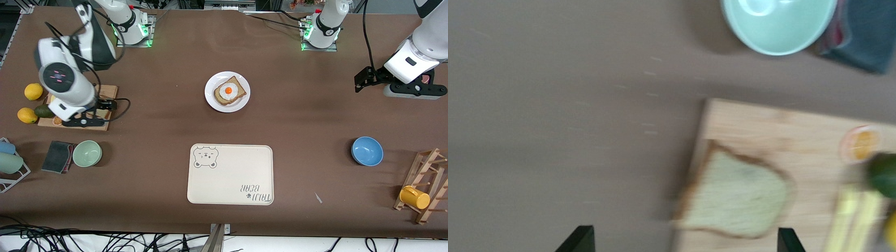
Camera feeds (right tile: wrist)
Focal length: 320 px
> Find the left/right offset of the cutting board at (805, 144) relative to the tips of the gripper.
Right: 14.2 cm.
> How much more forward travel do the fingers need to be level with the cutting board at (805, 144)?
25.8 cm.
